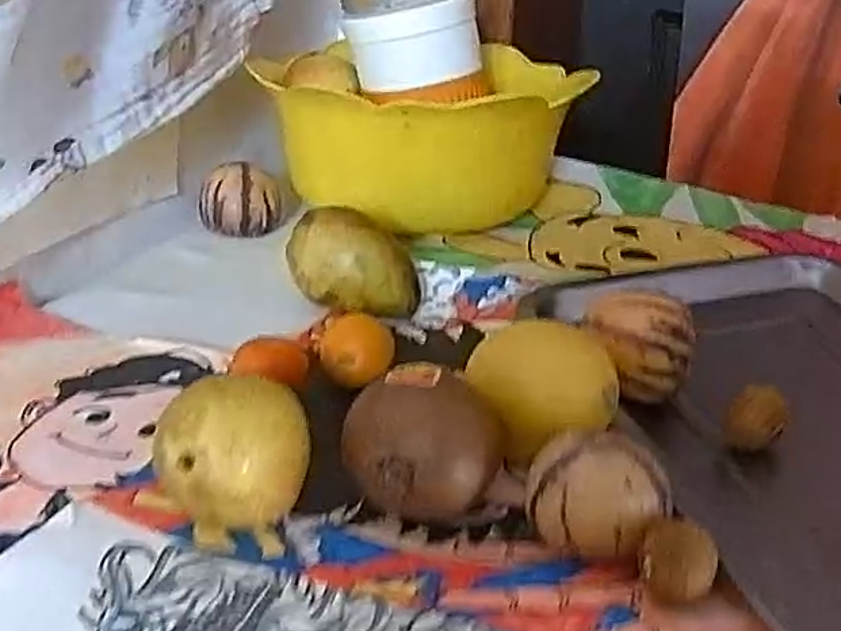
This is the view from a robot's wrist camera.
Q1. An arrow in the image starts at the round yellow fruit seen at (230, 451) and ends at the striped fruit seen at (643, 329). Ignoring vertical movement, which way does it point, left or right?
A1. right

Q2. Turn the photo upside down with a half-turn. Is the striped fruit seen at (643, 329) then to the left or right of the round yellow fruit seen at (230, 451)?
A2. left

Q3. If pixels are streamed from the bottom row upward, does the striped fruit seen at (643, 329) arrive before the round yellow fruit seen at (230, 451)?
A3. no

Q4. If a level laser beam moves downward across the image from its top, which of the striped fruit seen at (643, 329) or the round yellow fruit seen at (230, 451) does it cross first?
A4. the striped fruit

